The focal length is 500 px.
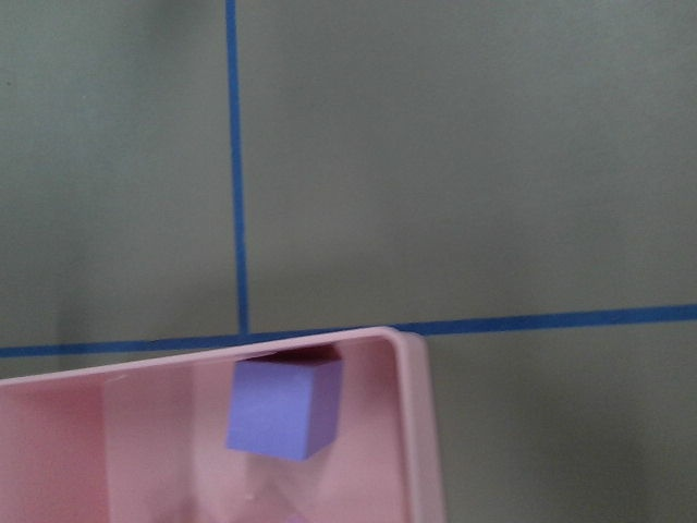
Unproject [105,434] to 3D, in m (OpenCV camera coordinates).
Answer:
(-0.222, 0.159, 0.456)

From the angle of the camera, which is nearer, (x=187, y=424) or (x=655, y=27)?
(x=655, y=27)

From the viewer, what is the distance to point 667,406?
321 millimetres

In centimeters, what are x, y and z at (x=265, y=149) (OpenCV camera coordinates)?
(-7.2, -9.4, 43.0)

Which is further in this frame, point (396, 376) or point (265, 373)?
point (396, 376)

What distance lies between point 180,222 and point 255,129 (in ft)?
0.358

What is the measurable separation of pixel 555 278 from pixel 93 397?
0.402 m

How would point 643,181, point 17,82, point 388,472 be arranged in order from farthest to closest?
point 17,82 > point 388,472 > point 643,181

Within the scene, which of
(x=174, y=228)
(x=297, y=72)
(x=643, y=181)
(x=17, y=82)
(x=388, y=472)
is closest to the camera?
(x=643, y=181)

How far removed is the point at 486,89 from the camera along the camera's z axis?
37.1 centimetres

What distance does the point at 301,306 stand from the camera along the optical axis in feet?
1.346

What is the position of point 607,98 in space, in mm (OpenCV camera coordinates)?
(177, -110, 344)

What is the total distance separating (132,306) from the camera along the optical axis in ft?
1.531

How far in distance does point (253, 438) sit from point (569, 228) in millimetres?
260

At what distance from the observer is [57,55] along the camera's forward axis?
520 millimetres

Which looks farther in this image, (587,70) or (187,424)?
(187,424)

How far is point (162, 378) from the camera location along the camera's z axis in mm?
444

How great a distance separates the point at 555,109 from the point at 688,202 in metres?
0.105

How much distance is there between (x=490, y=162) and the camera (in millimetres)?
367

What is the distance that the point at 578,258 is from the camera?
1.127ft

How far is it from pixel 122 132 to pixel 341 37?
23.2cm

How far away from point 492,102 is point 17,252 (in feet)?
1.595

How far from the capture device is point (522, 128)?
0.361 meters
